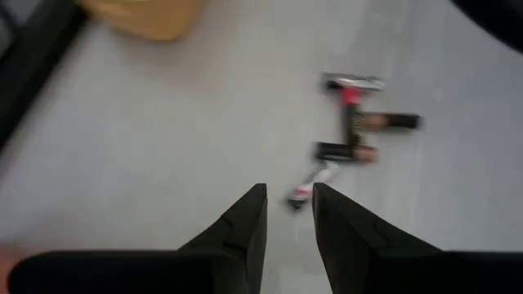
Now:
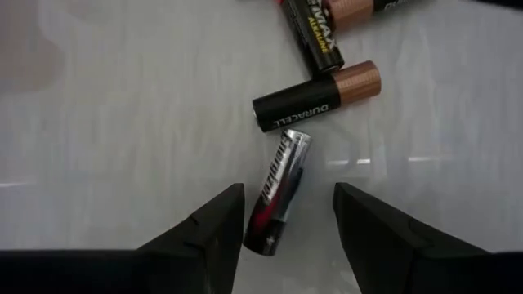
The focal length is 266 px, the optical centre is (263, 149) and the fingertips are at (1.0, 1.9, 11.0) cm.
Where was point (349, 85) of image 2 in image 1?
[360, 152]
